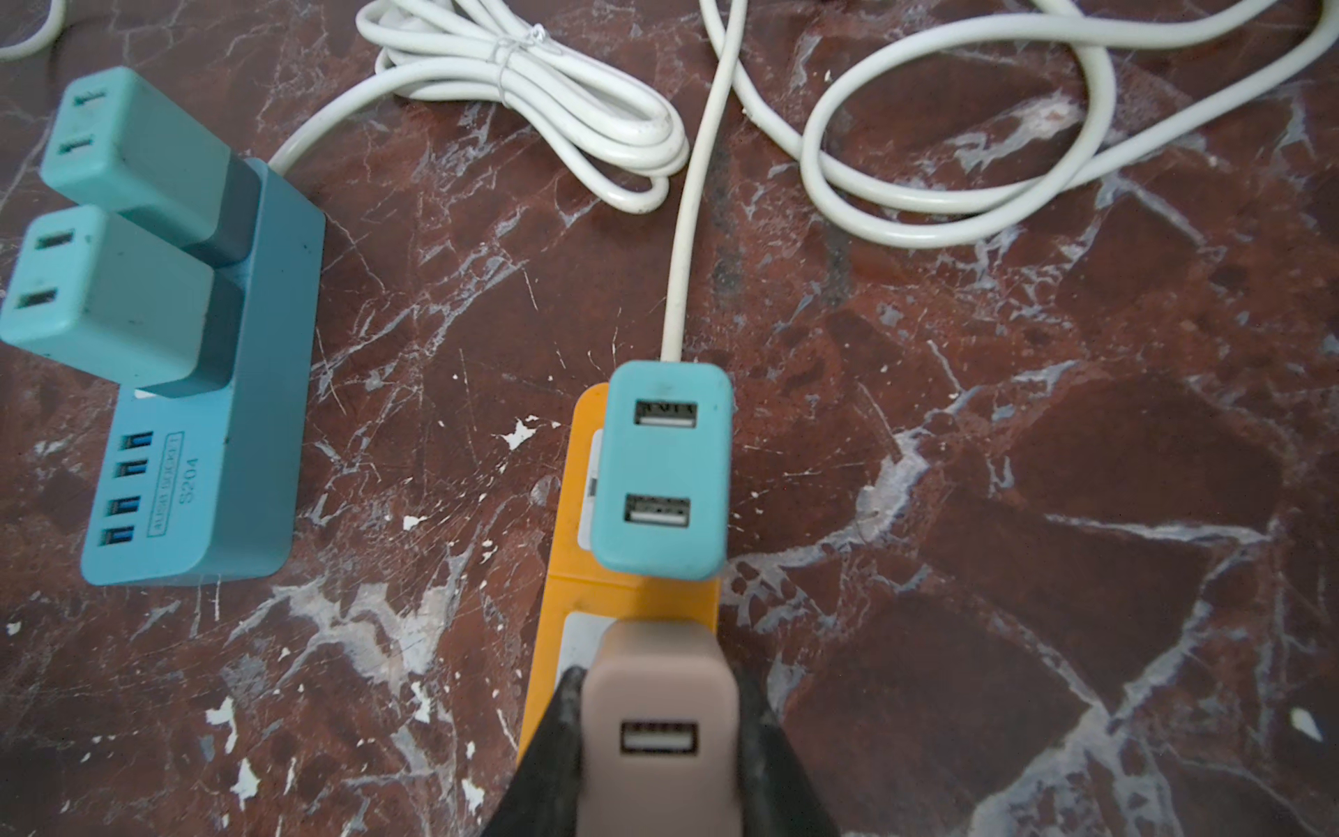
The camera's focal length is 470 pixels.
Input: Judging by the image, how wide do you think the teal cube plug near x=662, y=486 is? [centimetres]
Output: 2.5 centimetres.
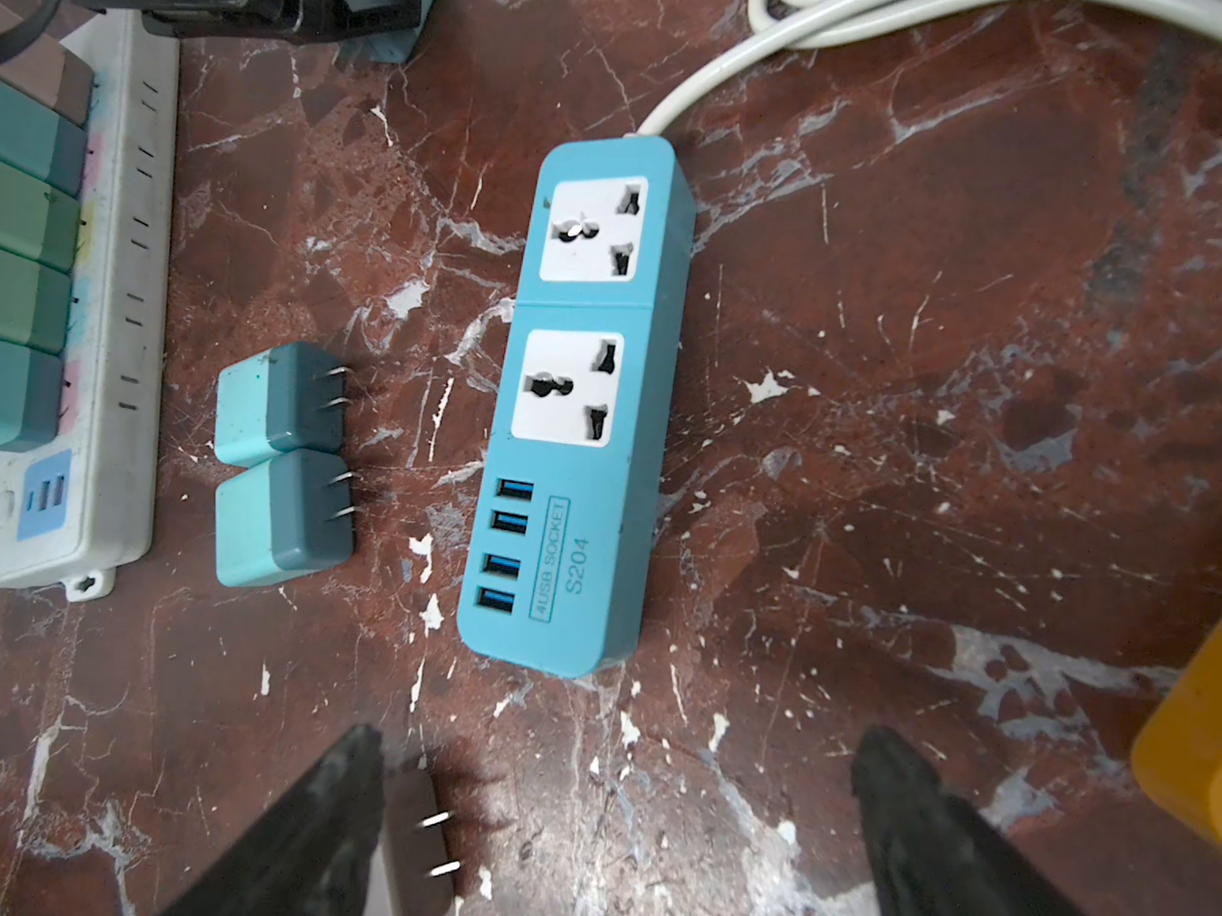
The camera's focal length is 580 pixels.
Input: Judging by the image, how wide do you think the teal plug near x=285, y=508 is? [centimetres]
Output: 5.3 centimetres.
